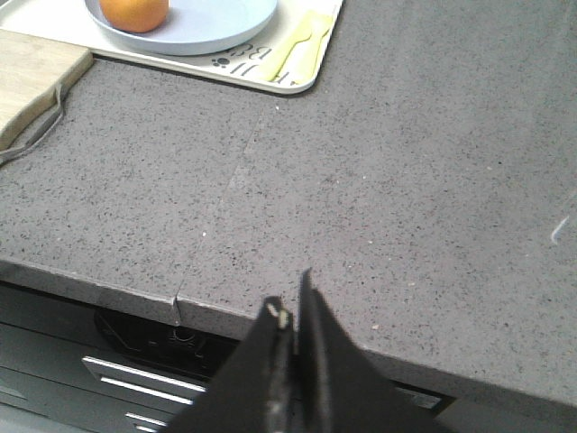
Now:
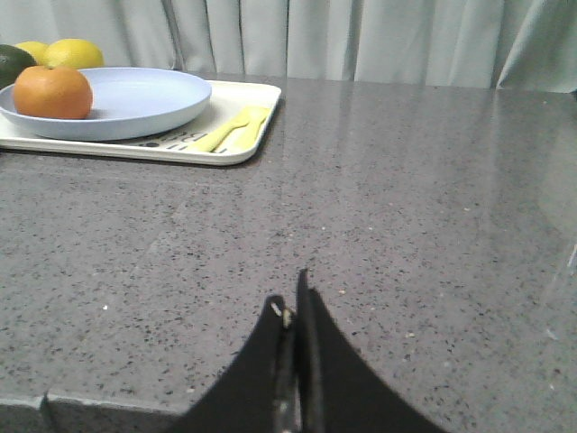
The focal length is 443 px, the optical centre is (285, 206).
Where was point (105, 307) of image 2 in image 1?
[203, 234]
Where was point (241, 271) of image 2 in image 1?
[297, 213]
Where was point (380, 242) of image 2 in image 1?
[408, 196]
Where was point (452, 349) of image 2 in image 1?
[438, 298]
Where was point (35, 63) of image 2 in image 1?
out of view
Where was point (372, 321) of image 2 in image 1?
[388, 269]
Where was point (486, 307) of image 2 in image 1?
[474, 267]
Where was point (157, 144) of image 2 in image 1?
[227, 61]
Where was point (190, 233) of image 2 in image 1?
[259, 171]
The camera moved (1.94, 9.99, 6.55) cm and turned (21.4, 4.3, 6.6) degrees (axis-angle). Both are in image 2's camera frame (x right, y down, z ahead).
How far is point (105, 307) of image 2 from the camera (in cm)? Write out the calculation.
In image 1: (203, 234)
Lens distortion: small
Corrected for the turn = (203, 234) rotated by (-21.4, -4.3, -6.6) degrees = (172, 428)
Disparity in y = 428 - 307 = 121 px
Pixels from centre = 428 - 206 = 222 px
Depth = (focal length * move down - pixels from centre * move ahead) / disparity = (443 * 9.99 - 222 * 6.55) / 121 = (4425.57 - 1454.1) / 121 = 2971.47 / 121 = 24.6 cm
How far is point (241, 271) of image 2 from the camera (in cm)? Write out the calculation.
In image 1: (297, 213)
Lens distortion: small
Corrected for the turn = (297, 213) rotated by (-21.4, -4.3, -6.6) degrees = (274, 388)
Disparity in y = 388 - 271 = 117 px
Pixels from centre = 388 - 206 = 182 px
Depth = (focal length * move down - pixels from centre * move ahead) / disparity = (443 * 9.99 - 182 * 6.55) / 117 = (4425.57 - 1192.1) / 117 = 3233.47 / 117 = 27.6 cm
